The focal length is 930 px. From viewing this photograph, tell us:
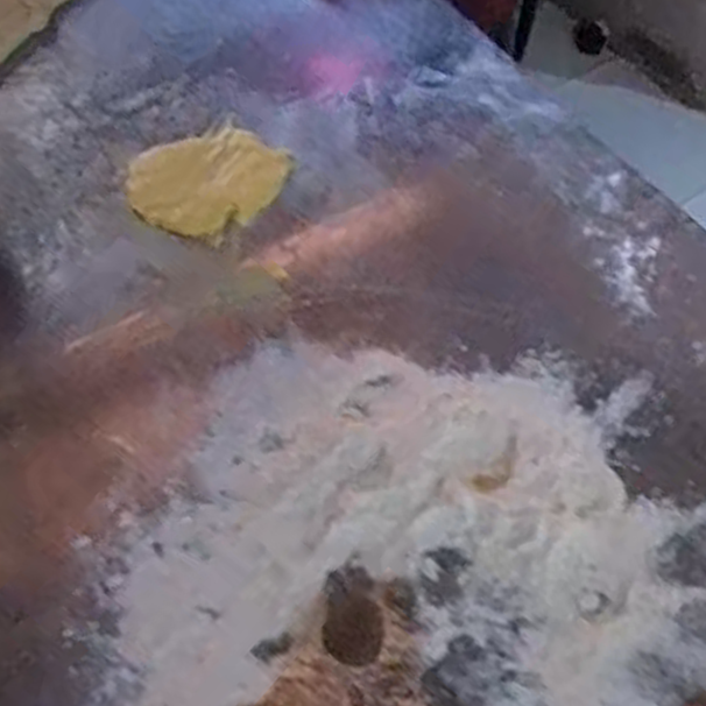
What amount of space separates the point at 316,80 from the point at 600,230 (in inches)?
10.92

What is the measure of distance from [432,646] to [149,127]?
47.6 centimetres

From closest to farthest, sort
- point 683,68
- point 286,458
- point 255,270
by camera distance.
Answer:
point 286,458 → point 255,270 → point 683,68

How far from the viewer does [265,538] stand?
0.606m

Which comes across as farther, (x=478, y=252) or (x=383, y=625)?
(x=478, y=252)

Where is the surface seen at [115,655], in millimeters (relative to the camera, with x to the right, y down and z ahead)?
(-144, 183, 570)

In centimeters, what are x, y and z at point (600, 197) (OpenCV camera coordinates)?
(20.1, -12.7, 76.4)

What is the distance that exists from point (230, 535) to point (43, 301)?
23.5cm

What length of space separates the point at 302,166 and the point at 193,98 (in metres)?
0.123

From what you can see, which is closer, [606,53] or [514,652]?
[514,652]

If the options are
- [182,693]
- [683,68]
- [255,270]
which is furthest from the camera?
[683,68]

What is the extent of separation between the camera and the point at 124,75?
2.646 feet

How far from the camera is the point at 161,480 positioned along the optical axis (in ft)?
2.051

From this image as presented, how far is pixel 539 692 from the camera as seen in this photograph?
1.875 ft

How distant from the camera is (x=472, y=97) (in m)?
0.808

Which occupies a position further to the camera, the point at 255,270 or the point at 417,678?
the point at 255,270

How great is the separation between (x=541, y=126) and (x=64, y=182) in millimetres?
407

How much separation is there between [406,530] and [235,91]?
1.377ft

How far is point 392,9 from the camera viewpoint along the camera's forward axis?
2.811ft

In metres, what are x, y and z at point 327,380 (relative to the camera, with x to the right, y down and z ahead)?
(-0.018, 0.019, 0.672)

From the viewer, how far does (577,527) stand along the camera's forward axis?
2.007ft

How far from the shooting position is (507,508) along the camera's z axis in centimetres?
60.6

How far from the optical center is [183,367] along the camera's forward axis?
26.22 inches
